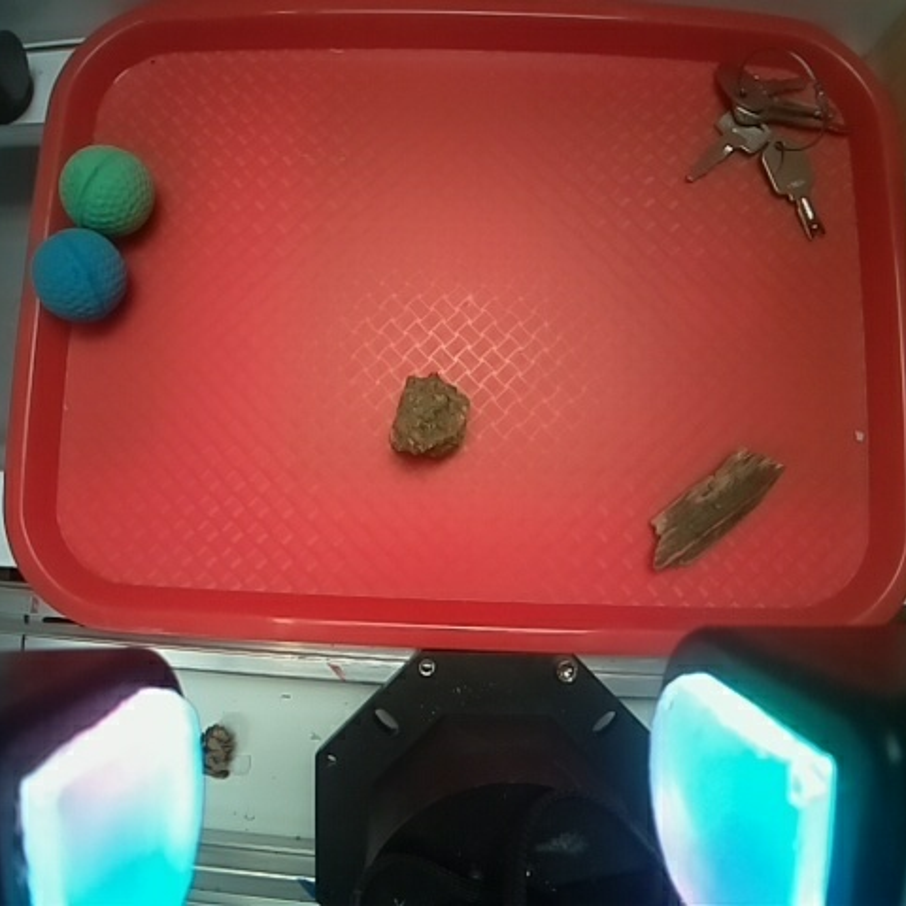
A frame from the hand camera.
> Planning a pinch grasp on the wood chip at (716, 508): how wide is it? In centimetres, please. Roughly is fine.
3
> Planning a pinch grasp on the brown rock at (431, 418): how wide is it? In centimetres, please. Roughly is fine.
3
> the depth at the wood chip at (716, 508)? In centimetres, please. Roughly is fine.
28
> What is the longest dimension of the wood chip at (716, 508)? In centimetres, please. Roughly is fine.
7
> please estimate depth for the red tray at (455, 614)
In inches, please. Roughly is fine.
11
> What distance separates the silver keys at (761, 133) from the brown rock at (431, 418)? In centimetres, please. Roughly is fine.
22
